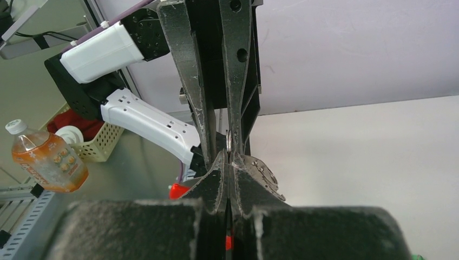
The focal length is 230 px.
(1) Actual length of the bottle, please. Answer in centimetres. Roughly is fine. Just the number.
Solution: 20
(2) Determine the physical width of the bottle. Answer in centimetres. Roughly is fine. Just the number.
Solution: 10
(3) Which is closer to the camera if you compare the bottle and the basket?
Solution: bottle
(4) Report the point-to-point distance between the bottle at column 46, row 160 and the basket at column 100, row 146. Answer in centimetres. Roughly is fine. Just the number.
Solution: 13
